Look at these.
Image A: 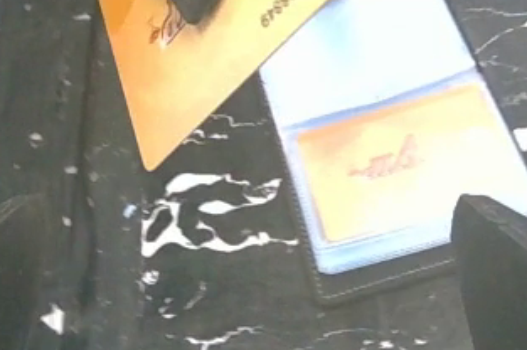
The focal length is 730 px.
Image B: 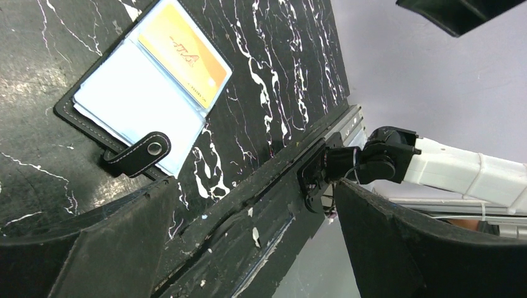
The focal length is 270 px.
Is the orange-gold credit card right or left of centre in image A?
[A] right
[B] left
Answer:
[A]
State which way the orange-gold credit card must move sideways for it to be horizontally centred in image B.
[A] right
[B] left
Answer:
[A]
